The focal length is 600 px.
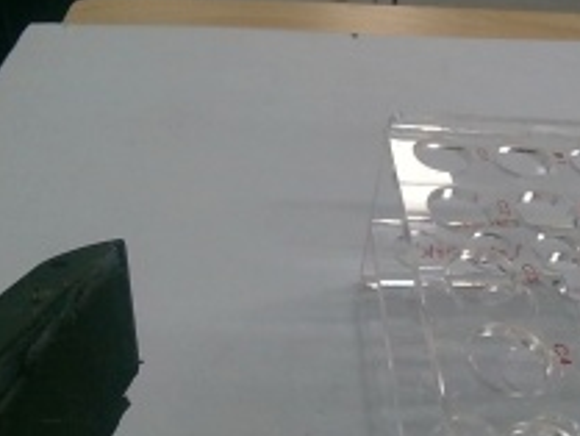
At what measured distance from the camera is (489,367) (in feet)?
0.384

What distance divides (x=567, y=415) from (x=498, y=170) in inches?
3.06

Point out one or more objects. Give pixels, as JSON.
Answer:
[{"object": "clear tray", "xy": [525, 270]}]

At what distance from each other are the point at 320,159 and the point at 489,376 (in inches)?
7.27

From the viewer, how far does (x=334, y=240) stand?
24.6 centimetres

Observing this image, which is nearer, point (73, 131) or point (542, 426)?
point (542, 426)

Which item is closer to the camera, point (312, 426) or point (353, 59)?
point (312, 426)

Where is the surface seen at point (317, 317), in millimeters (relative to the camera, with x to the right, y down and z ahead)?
(10, 36, 215)

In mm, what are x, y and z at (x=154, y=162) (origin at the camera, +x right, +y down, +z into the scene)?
(-61, -25, 283)

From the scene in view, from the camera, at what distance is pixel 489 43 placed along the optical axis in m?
0.400

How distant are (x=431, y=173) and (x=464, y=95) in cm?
19.5

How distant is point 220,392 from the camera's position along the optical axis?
190 millimetres

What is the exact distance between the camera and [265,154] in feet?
0.954

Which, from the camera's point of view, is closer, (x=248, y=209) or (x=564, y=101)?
(x=248, y=209)

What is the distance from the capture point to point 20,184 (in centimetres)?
26.8

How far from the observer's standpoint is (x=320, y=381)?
19.4cm

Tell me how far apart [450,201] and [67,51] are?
280mm

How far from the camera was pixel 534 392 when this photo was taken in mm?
112
